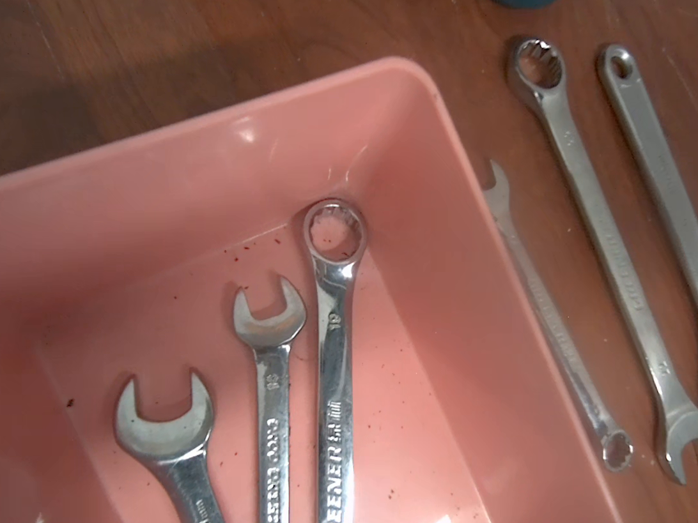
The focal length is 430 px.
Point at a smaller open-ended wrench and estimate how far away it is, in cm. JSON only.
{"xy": [612, 439], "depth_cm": 24.6}
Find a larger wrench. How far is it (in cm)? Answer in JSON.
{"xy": [335, 264], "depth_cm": 19.8}
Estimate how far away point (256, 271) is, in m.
0.191
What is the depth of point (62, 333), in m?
0.165
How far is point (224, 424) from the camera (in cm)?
18.2
